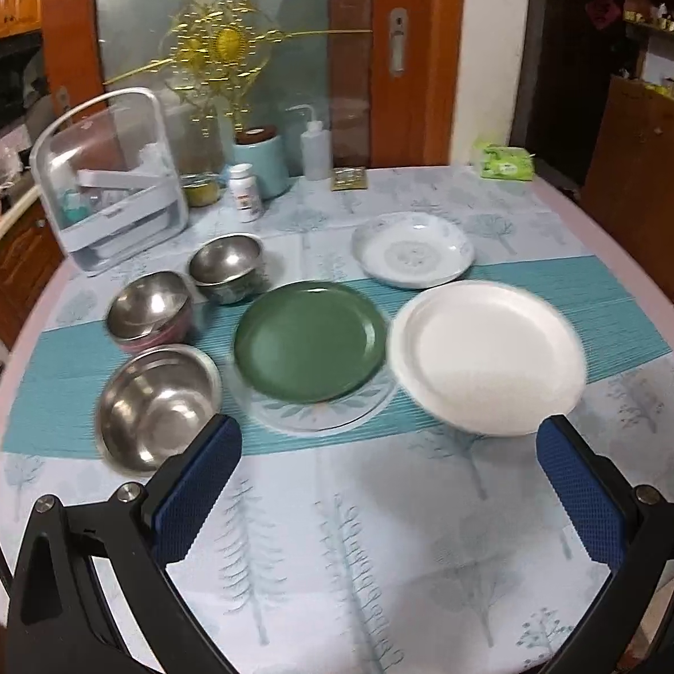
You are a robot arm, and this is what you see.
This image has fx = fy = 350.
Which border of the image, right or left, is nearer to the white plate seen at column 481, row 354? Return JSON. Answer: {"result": "right"}
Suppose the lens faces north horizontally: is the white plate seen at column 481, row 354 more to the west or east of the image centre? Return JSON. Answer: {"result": "east"}
